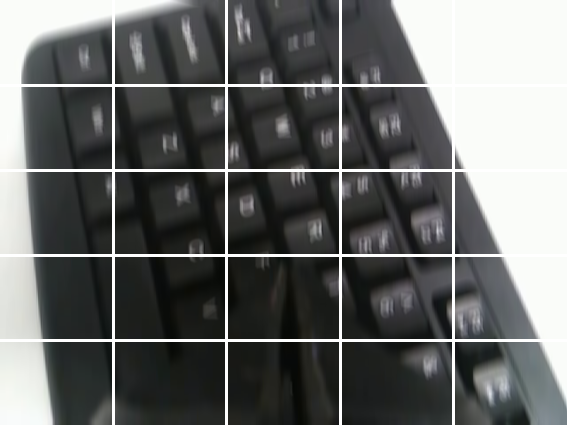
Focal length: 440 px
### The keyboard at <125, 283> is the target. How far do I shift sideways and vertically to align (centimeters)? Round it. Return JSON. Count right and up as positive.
{"right_cm": -5, "up_cm": 0}

